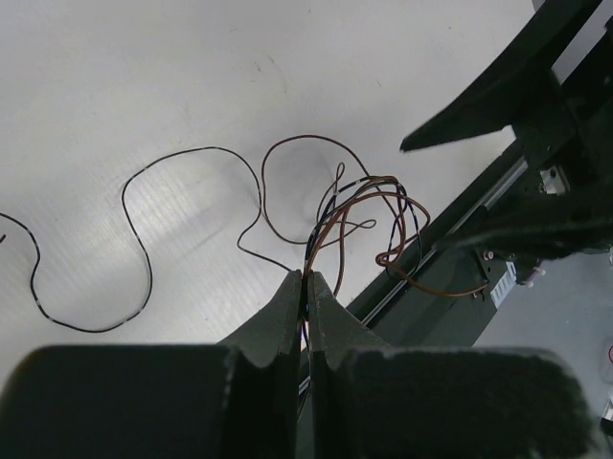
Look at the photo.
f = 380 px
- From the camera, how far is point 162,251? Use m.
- The distance between the camera and point 162,251 comes out to 0.280 meters.
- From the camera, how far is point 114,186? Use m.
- The distance between the camera and point 114,186 comes out to 0.262 meters.
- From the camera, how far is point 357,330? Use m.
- The distance between the camera and point 357,330 comes out to 0.086 meters.
